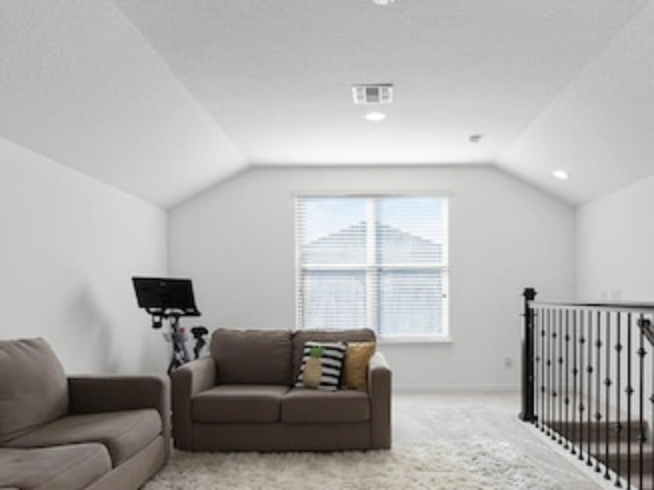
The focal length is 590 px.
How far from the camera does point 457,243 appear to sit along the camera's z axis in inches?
264

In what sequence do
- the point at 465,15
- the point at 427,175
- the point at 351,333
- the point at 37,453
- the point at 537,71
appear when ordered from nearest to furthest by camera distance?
the point at 37,453 < the point at 465,15 < the point at 537,71 < the point at 351,333 < the point at 427,175

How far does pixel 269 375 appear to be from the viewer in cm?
461

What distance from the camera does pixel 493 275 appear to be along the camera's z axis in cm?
665

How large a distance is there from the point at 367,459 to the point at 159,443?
128 centimetres

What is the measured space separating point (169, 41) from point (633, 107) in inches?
120

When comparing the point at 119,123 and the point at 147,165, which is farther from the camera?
the point at 147,165

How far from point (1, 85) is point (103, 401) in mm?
1835

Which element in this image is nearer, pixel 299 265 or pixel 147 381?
pixel 147 381

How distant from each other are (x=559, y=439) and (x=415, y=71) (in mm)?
2739

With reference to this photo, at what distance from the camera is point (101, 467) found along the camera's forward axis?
8.67ft

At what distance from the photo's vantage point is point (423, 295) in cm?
676

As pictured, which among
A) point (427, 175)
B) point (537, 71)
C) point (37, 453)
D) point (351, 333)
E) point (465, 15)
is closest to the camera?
point (37, 453)

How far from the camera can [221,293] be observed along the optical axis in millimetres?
6851

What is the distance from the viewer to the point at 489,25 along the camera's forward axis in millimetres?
3385

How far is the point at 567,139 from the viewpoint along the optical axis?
5.06 meters

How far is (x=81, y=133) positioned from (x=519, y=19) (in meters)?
2.96

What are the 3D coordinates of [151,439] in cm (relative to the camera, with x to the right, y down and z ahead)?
(-98, 110, 331)

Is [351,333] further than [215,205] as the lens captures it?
No

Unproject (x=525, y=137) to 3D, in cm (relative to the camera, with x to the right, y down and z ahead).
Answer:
(183, -98, 548)

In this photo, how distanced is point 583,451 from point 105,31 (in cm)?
389

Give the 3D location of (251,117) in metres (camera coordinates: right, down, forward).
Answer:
(-0.61, -1.03, 5.09)

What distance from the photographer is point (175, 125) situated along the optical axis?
490 cm
